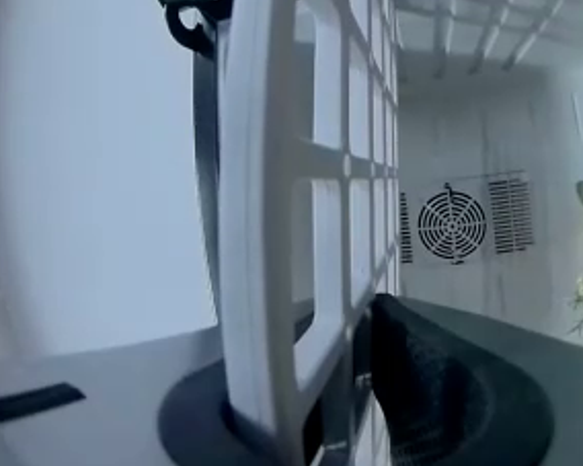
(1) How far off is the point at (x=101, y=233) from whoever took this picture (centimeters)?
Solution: 99.8 centimetres
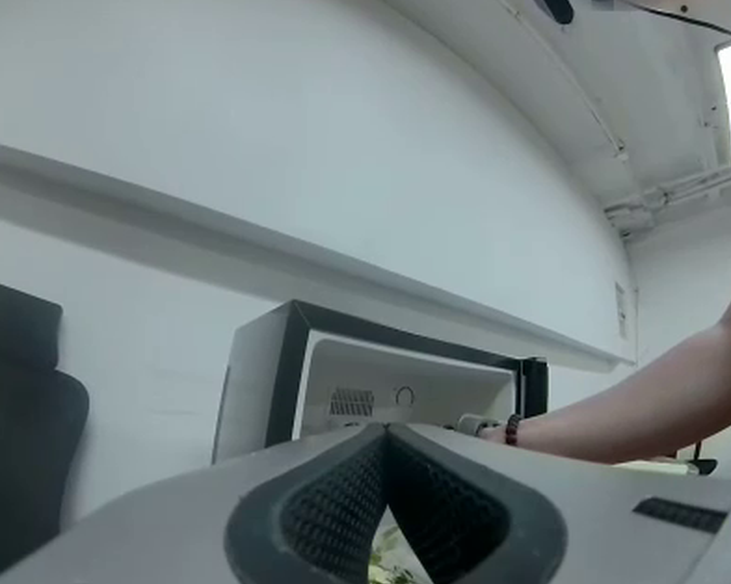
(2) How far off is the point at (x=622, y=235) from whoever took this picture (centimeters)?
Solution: 256.7 centimetres
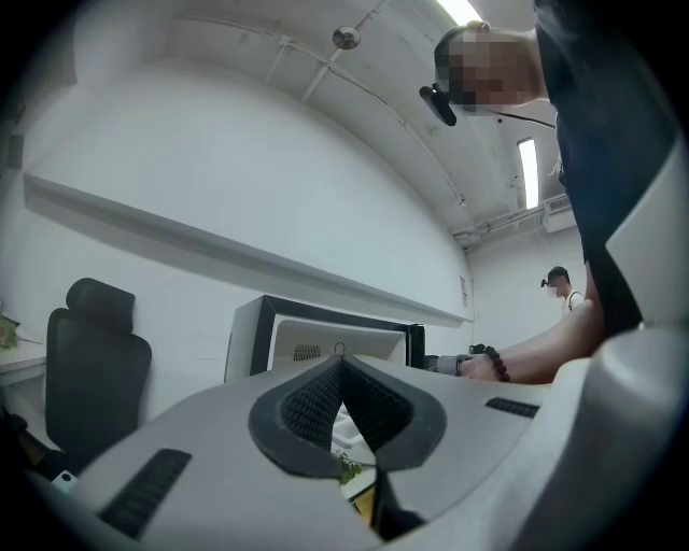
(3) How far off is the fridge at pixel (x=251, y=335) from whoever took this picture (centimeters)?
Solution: 20.9 centimetres
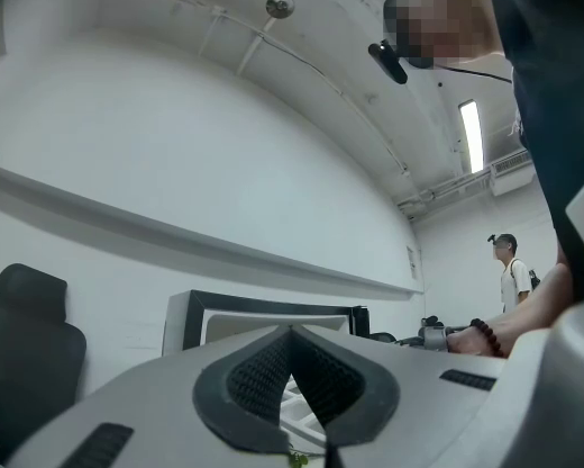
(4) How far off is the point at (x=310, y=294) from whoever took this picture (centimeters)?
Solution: 110.7 centimetres
